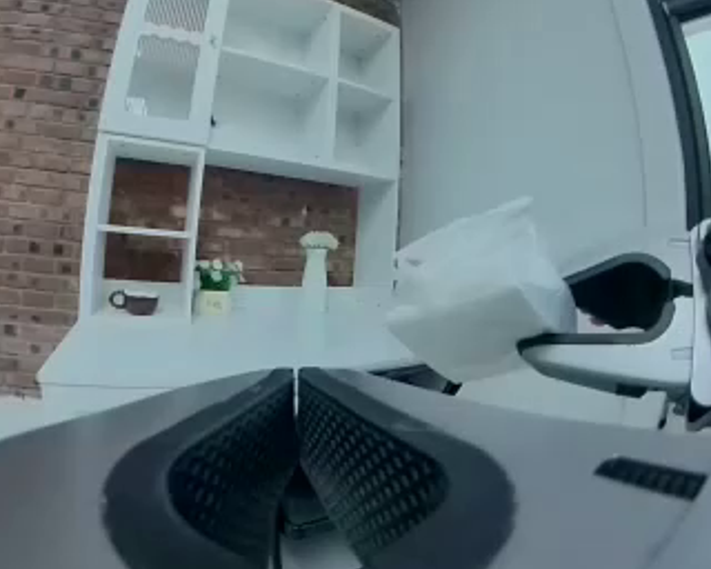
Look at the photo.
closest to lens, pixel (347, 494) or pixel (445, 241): Pixel (347, 494)
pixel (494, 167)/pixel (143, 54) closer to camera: Pixel (143, 54)
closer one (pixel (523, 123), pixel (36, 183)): Pixel (36, 183)
